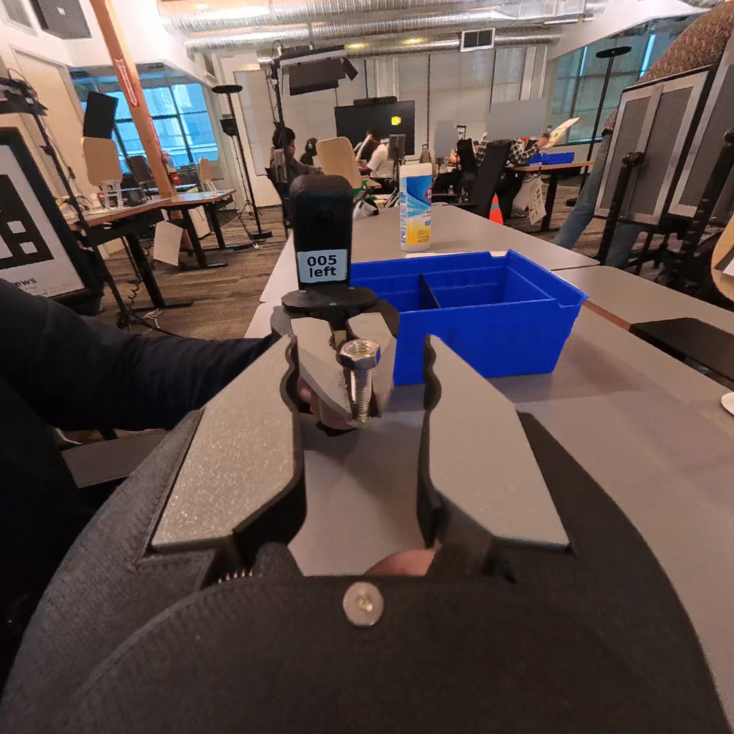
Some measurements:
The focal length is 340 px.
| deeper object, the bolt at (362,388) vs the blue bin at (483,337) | blue bin |
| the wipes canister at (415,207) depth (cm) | 91 |
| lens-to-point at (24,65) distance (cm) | 376 |
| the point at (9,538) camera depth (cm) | 27 |
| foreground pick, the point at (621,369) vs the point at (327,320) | point at (327,320) |
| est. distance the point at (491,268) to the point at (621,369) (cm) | 23 |
